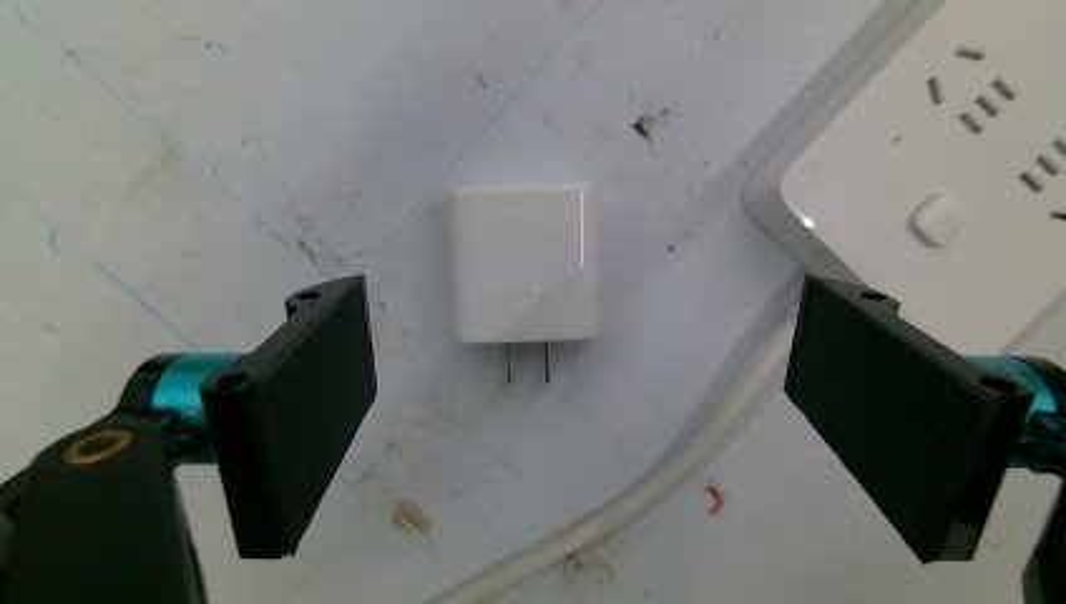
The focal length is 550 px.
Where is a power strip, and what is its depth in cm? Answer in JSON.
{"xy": [908, 192], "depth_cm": 16.1}
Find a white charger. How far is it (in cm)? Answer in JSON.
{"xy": [524, 227], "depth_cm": 17.1}
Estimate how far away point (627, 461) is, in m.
0.20
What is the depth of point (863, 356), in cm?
8.8
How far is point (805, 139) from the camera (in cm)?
16.7
